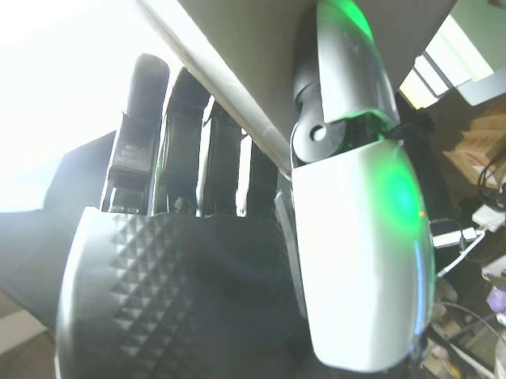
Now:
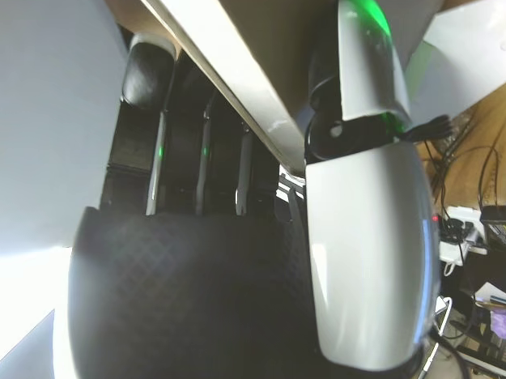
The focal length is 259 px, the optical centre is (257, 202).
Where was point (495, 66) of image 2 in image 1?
out of view
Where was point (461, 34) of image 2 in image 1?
out of view
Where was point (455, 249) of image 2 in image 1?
[495, 215]
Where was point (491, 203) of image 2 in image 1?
out of view
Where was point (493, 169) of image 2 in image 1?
out of view
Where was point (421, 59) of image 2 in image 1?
out of view
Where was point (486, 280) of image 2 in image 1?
out of view
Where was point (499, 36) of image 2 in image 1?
out of view
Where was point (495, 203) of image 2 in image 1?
out of view
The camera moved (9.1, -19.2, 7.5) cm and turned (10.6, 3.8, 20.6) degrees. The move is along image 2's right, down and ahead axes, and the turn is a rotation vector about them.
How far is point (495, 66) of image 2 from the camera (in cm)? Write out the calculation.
Same point in image 1: out of view, so can't triangulate
Estimated depth ~ 29.6 cm
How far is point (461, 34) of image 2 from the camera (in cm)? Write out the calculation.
Same point in image 1: out of view, so can't triangulate
Estimated depth ~ 28.6 cm
